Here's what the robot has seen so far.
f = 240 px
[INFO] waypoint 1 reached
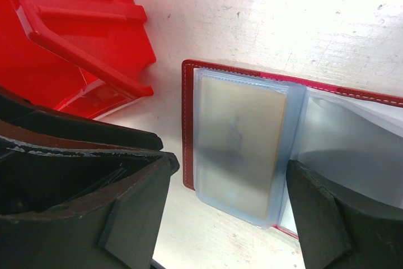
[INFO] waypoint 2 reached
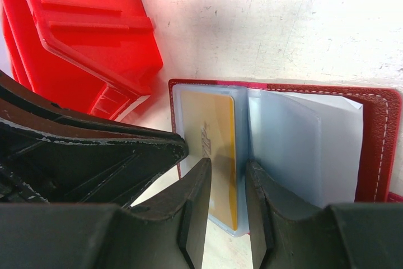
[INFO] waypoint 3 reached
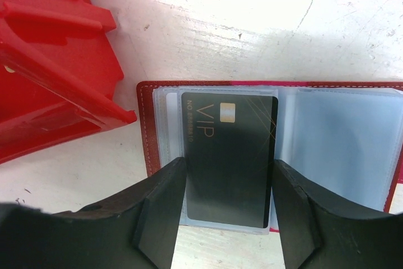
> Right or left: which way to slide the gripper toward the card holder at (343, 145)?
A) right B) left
A)
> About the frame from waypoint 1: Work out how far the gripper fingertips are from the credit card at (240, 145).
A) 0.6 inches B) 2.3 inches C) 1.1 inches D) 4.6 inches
A)
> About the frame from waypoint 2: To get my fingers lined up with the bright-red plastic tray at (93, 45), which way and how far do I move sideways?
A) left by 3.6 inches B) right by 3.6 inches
A)
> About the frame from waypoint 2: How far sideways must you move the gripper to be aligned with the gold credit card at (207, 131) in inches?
Left by 0.5 inches.
